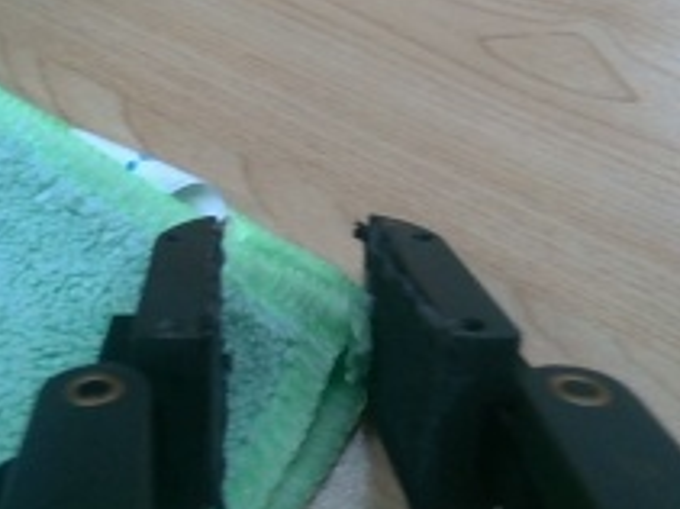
Under 0.2 meters from the camera, the point at (652, 375)? Yes or no?
yes
In this picture, how far from the camera is the point at (230, 420)?
0.08 meters
What's the as-the-crow-flies distance from the point at (423, 101) to the point at (230, 420)?
0.08 meters
How far is the point at (578, 107) from where the picture was taken?
0.14 meters
Depth of the point at (423, 101) from the viewer?
0.14 meters
Straight-line distance, the point at (140, 111) to the point at (652, 375)?
0.10 meters
